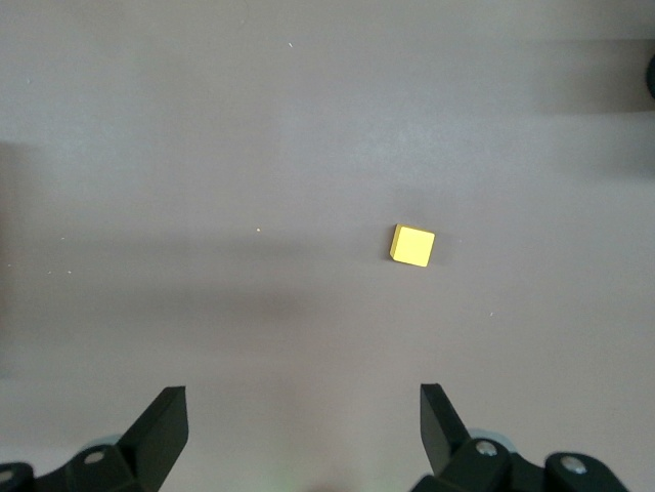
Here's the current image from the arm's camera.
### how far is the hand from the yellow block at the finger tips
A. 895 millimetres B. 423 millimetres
B

